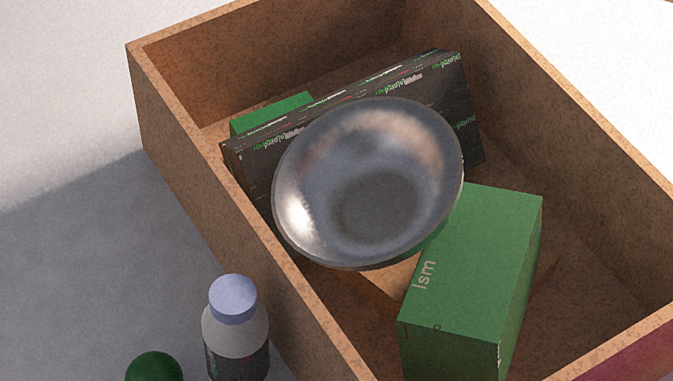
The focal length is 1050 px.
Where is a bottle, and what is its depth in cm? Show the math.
Location: (236, 332)
Opposite edges: (202, 329), (268, 326)
Span in the image = √((268 − 202)² + (329 − 326)²) = 66 px
True span ≈ 4.3 cm
Depth = focal length × true span / span in the image = 1050 × 4.3 / 66 = 68.4 cm
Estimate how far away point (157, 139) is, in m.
0.801
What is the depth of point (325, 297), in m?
0.778
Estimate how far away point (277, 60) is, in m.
0.861
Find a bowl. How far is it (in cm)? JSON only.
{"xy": [367, 183], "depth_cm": 74.1}
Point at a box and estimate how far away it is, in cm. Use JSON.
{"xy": [471, 288], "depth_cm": 66.4}
